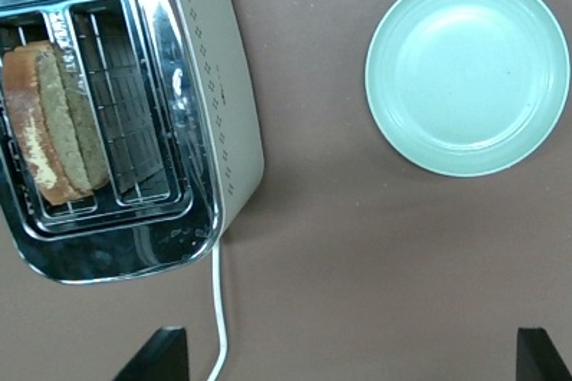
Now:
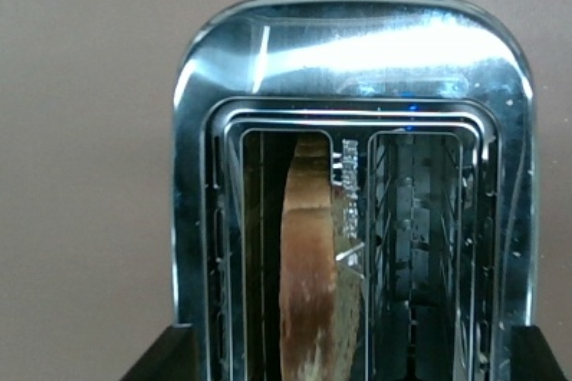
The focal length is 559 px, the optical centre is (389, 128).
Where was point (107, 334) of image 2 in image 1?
[1, 232]
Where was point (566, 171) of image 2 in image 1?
[305, 40]
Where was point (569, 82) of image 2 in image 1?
out of view
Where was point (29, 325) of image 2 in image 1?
out of view
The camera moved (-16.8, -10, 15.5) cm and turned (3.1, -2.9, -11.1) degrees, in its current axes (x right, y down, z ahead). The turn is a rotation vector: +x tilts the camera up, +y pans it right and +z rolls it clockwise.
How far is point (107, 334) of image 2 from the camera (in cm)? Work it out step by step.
In image 1: (1, 232)
Lens distortion: small
Without the rotation = (1, 232) rotated by (-3.1, 2.9, 11.1) degrees = (24, 187)
Parallax in y = 187 − 334 = -147 px
Pixels from centre = 187 − 128 = 59 px
Depth = (focal length × move down − pixels from centre × move ahead) / parallax = (559 × (-10) − 59 × 15.5) / (-147) = (-5590 − 914.5) / (-147) = -6504.5 / (-147) = 44.2 cm
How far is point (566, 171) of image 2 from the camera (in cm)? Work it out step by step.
In image 1: (305, 40)
Lens distortion: small
Without the rotation = (305, 40) rotated by (-3.1, 2.9, 11.1) degrees = (349, 59)
Parallax in x = 349 − 566 = -217 px
Pixels from centre = 349 − 389 = -40 px
Depth = (focal length × move right − pixels from centre × move ahead) / parallax = (559 × (-16.8) − (-40) × 15.5) / (-217) = (-9391.2 − (-620)) / (-217) = -8771.2 / (-217) = 40.4 cm
